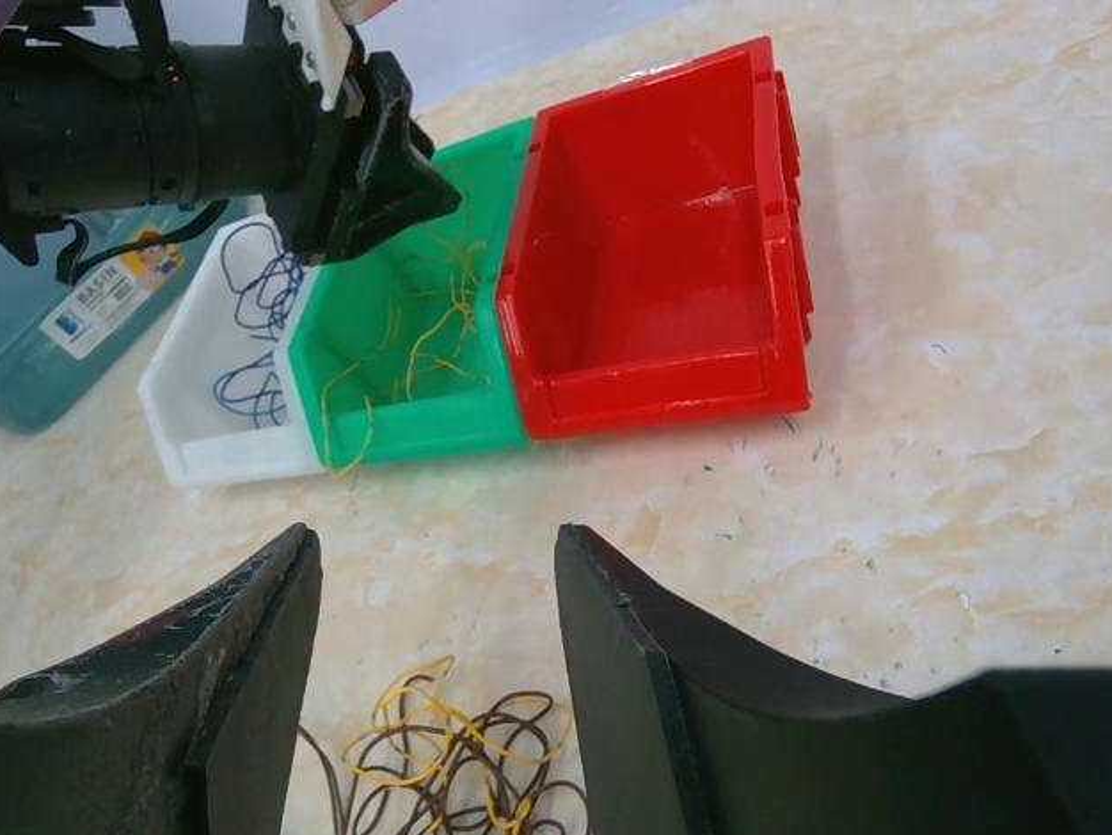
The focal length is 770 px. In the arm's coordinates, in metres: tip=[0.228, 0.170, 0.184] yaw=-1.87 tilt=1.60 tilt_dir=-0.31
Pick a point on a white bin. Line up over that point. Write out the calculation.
White bin: pixel (205, 418)
Where the gripper would land: (691, 789)
Offset right in the picture: about -0.246 m
Offset up in the picture: about 0.245 m
Picture right, in the arm's axes = (cos(yaw), sin(yaw)) = (cos(-1.87), sin(-1.87)) = (-0.295, -0.956)
Picture up, in the arm's axes = (-sin(yaw), cos(yaw)) = (0.956, -0.295)
Move = offset right * picture right + offset up * picture up = -0.246 * (-0.295, -0.956) + 0.245 * (0.956, -0.295) = (0.307, 0.163) m
Goal = tip + move = (0.228, 0.170) + (0.307, 0.163) = (0.535, 0.333) m
Distance to move = sqrt(0.307^2 + 0.163^2) = 0.348 m
Already lined up (within 0.02 m)? 0.348 >= 0.02, so no
